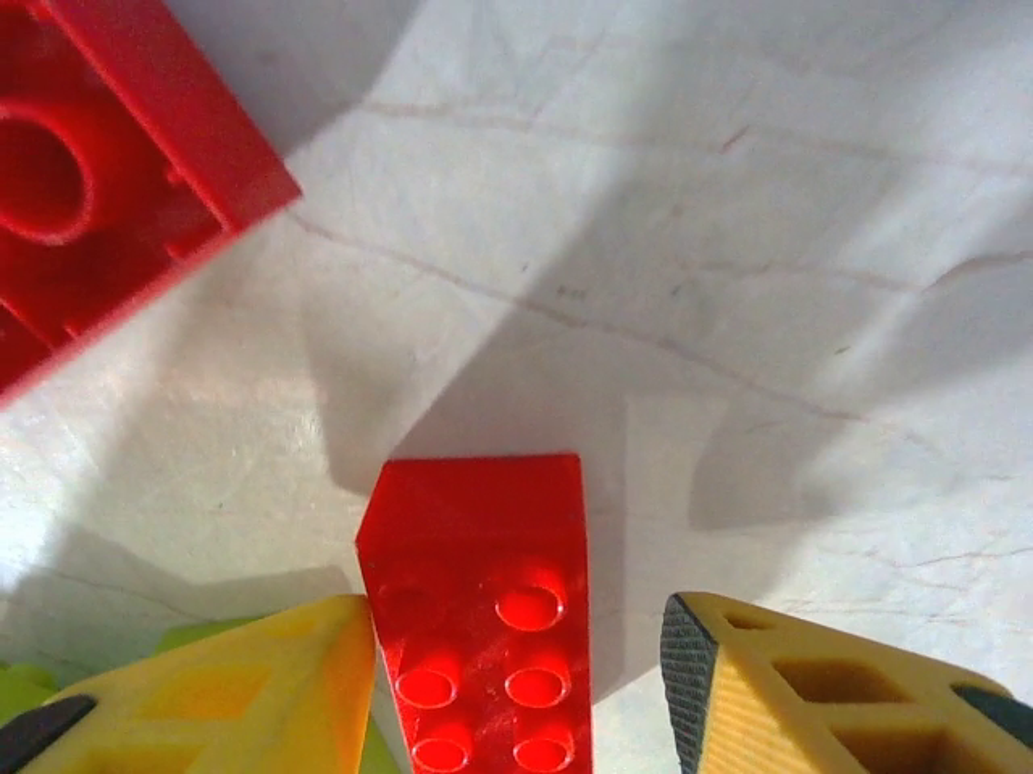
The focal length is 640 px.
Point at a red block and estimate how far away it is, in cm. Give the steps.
Position in the image: (472, 544)
Edges: (375, 620), (588, 613)
Apparent size = √((588 - 375)² + (620 - 613)²) = 213 px
Physical size ≈ 2.9 cm
Depth = focal length · physical size / apparent size = 640 · 2.9 / 213 = 8.7 cm
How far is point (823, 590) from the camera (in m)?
0.11
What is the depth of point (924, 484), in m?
0.10
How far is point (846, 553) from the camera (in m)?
0.11
